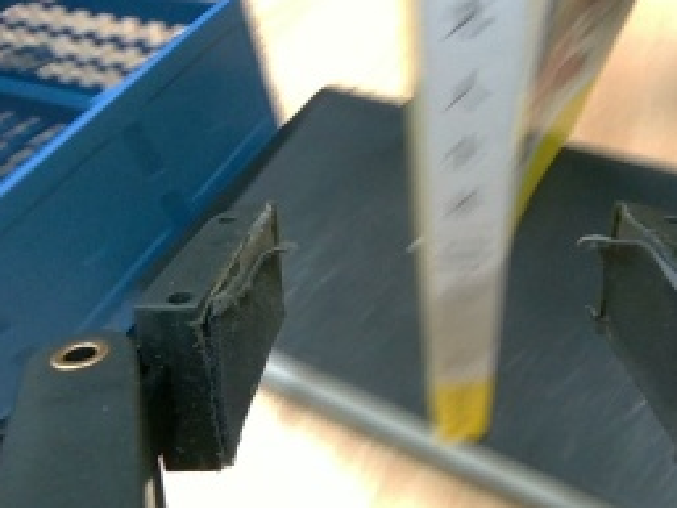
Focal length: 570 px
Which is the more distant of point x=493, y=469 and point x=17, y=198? Point x=17, y=198
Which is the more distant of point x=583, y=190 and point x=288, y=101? Point x=288, y=101
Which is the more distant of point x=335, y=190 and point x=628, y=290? Point x=335, y=190
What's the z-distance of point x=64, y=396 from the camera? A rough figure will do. 7 centimeters
